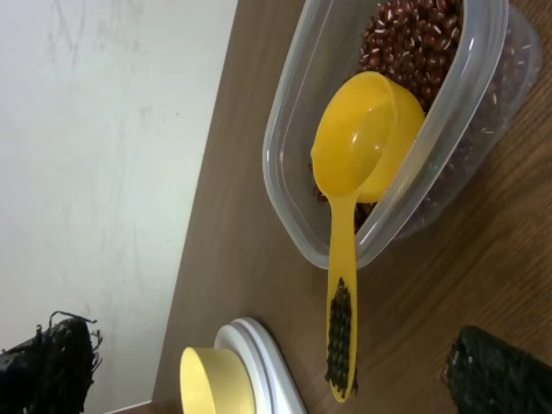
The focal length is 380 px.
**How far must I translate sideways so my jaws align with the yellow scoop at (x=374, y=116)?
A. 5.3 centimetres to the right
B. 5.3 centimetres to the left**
A. 5.3 centimetres to the right

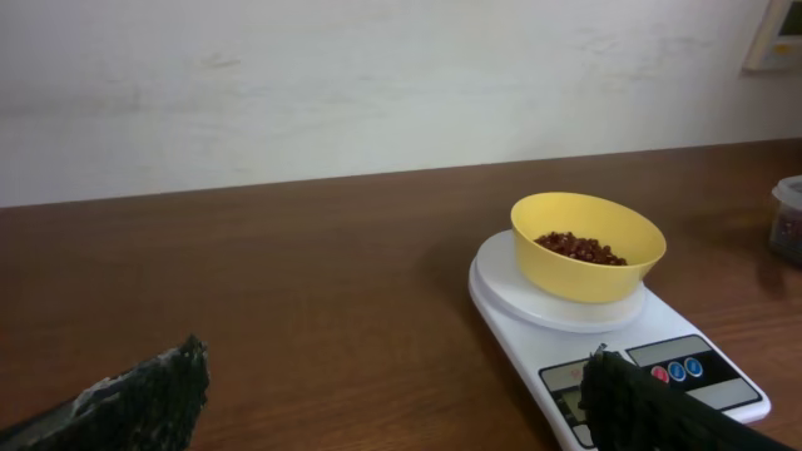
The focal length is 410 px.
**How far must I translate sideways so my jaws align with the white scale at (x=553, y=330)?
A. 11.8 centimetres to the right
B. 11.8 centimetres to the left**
A. 11.8 centimetres to the right

